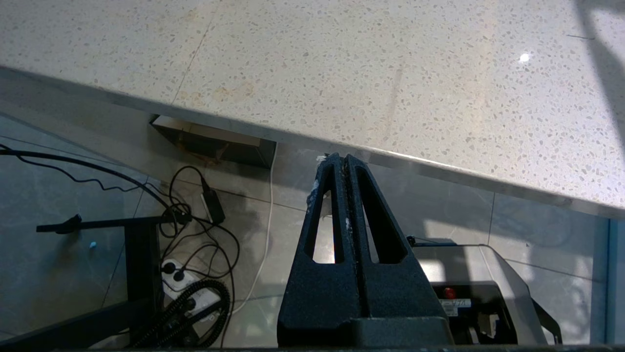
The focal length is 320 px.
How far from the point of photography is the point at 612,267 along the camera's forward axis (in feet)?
3.20

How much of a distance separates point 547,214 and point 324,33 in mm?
1092

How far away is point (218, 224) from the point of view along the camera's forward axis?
1056mm

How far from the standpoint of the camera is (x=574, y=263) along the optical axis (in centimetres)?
99.6

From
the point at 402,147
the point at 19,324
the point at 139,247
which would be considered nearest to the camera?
the point at 402,147

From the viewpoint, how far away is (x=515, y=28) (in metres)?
0.28

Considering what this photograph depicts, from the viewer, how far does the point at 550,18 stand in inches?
11.27

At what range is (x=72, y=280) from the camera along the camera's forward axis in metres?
1.10

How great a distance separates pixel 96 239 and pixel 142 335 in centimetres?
41.3

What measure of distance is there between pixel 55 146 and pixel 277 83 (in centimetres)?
130.0

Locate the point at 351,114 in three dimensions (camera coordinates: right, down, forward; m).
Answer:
(0.032, -0.057, 0.265)

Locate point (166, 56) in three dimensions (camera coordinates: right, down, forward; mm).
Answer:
(-130, -110, 272)

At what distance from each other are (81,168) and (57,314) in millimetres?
522

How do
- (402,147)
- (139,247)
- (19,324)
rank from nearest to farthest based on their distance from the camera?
1. (402,147)
2. (139,247)
3. (19,324)

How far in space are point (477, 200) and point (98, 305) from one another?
1.35m

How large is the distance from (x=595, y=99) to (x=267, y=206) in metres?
0.92

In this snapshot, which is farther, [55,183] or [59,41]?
[55,183]

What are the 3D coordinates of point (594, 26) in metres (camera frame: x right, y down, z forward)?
(0.259, -0.143, 0.285)

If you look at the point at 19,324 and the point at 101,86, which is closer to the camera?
the point at 101,86

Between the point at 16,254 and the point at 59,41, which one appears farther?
the point at 16,254

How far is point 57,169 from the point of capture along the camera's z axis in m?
1.16

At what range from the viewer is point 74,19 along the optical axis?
0.916ft

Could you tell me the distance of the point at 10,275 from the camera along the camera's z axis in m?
1.11
